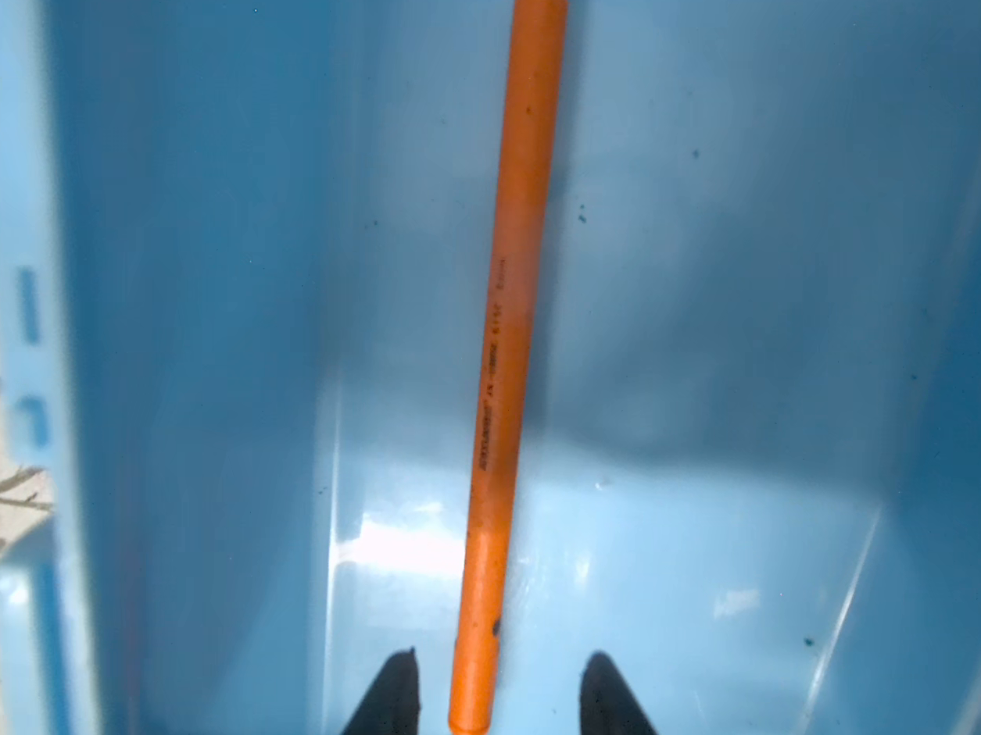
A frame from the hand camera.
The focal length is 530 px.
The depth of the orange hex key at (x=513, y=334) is 4.4 inches.
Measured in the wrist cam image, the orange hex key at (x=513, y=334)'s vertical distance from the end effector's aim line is 1.8 inches up.
